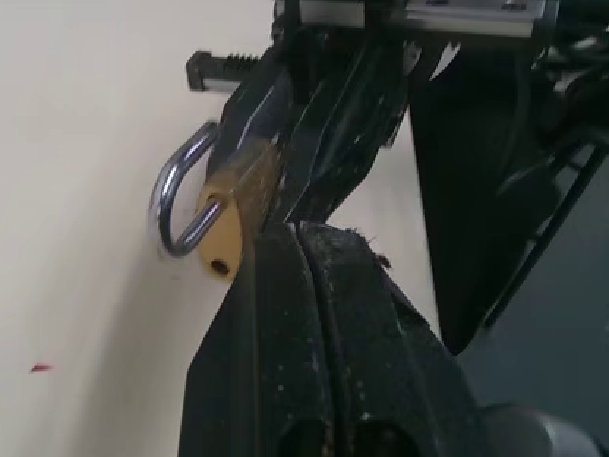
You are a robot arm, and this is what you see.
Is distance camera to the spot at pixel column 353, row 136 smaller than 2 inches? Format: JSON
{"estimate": false}
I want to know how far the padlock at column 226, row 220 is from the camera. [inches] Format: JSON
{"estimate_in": 4.5}
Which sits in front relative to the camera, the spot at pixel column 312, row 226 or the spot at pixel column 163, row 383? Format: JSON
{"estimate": "spot at pixel column 312, row 226"}
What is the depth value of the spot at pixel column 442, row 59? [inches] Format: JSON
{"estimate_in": 7.3}
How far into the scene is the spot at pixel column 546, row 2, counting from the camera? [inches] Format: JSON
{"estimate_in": 6.2}
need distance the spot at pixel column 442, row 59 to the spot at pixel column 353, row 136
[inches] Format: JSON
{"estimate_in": 2.5}
